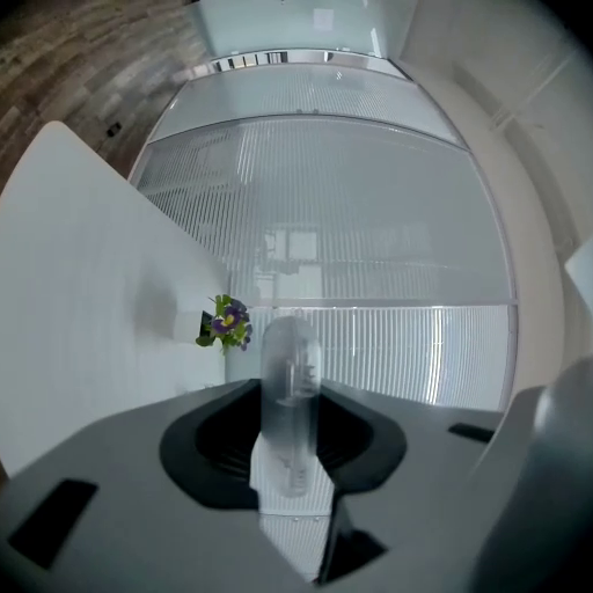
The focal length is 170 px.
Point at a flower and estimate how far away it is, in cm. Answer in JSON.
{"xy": [228, 326], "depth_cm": 32.2}
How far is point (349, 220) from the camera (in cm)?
62.7
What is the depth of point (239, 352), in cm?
62.3
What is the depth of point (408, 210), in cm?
60.3
